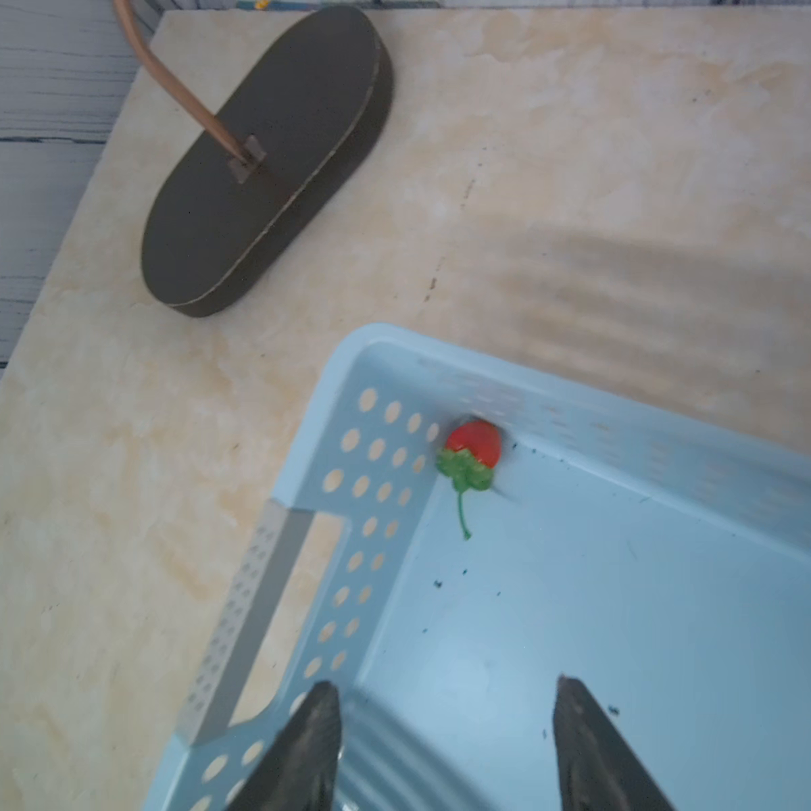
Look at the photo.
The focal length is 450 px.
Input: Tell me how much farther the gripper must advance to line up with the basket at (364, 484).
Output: 79 millimeters
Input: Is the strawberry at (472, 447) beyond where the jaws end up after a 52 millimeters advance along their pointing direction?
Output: Yes
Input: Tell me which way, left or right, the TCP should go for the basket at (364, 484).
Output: Left
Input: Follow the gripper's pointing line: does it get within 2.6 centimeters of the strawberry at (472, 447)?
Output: Yes
